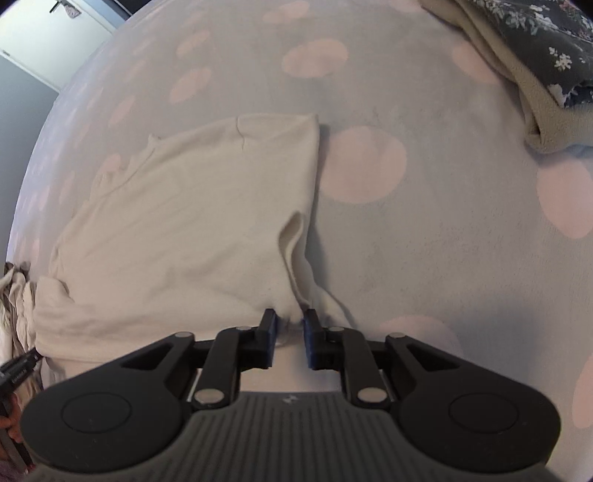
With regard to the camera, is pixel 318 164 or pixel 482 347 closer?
pixel 482 347

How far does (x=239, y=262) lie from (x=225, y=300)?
29 mm

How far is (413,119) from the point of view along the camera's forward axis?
18.6 centimetres

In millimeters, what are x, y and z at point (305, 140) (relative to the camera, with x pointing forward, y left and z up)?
(206, -12, 89)

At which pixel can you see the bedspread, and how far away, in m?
(426,241), 0.165 m

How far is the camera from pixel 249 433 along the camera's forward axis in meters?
0.046

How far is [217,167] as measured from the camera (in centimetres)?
24.4

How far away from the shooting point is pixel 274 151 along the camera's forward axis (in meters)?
0.221

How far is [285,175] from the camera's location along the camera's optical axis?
0.688ft

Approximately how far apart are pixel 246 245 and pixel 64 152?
0.649m

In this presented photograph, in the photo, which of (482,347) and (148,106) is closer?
(482,347)

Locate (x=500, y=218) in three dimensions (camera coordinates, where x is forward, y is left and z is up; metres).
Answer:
(0.148, -0.142, 0.024)

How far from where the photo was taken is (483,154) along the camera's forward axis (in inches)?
6.29

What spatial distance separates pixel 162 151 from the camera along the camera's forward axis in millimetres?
281

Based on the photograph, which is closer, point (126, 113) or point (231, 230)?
point (231, 230)

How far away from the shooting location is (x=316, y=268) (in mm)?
188

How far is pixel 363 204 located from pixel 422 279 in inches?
2.58

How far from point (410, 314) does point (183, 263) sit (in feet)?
0.549
